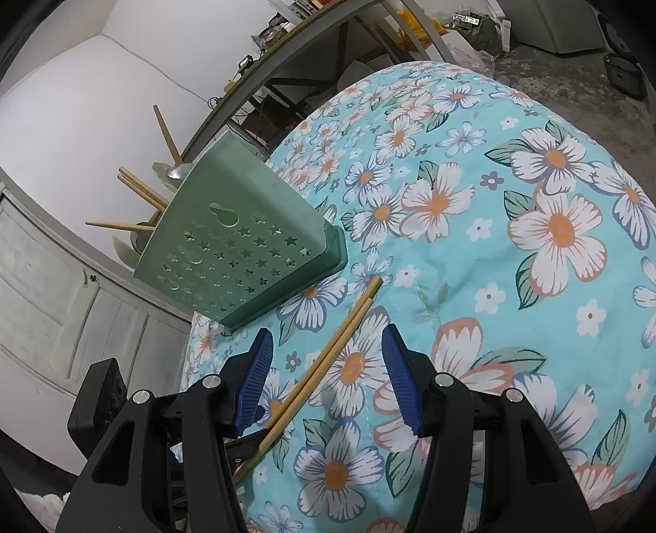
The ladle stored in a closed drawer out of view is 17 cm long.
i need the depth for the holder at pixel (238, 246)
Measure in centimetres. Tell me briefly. Close to 19.5 cm.
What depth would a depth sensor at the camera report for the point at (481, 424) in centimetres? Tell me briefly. Roughly 6.0 cm.
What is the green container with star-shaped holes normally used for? It is normally used for holding and draining kitchen utensils.
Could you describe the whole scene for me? A black gripper with blue pads reaches over a table covered in a turquoise floral cloth, with a pair of wooden chopsticks between its jaws. A green utensil holder with star-shaped holes lies tilted on the table, with several utensils sticking out of it. White walls, a pale panelled door and some cluttered belongings on a grey floor are visible in the background.
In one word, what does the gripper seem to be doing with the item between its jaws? Grasping
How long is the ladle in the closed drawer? 17 cm
